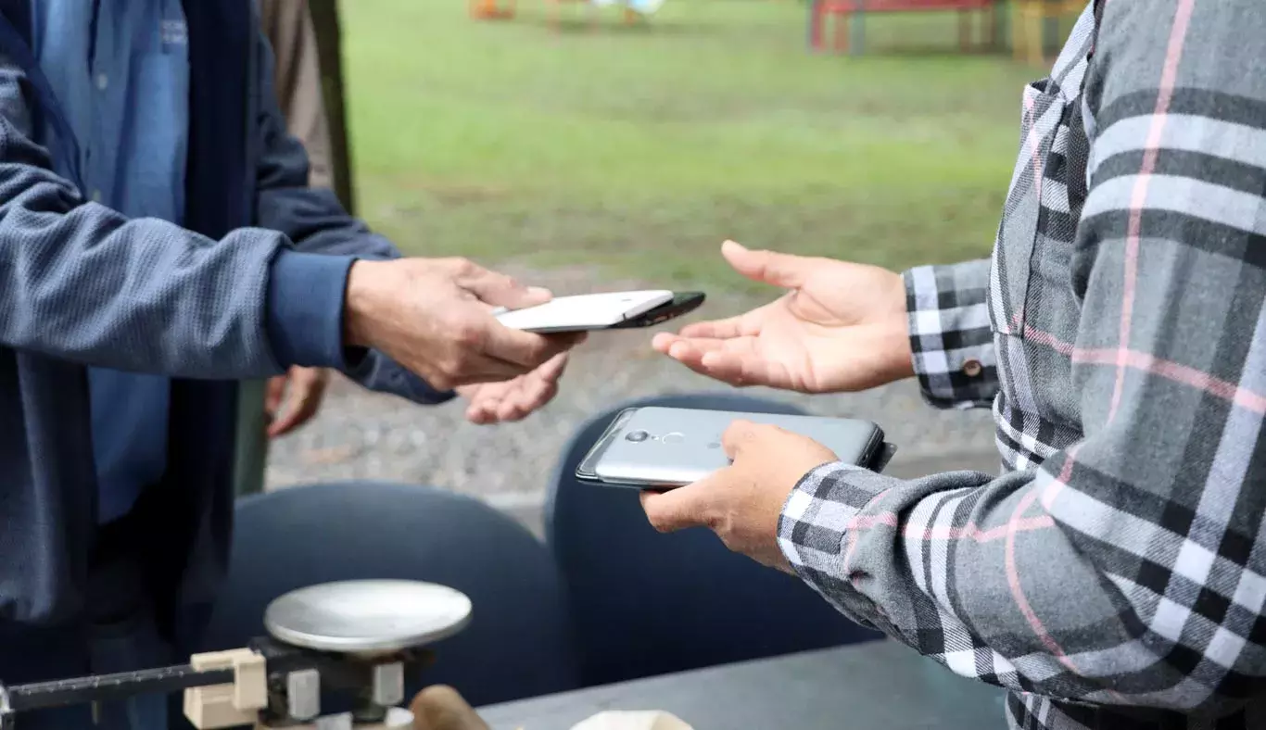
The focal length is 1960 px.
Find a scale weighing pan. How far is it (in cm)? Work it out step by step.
Pixel: (367, 616)
Endpoints: (263, 622), (471, 609)
Apparent size = sqrt((471 - 263)**2 + (622 - 609)**2) = 208 px
Real size ~ 15.0 cm
Distance = focal length * real size / apparent size = 1960 * 15.0 / 208 = 141.3 cm
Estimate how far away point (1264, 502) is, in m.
1.057
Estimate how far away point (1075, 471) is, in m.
1.079
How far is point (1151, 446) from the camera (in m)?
1.056
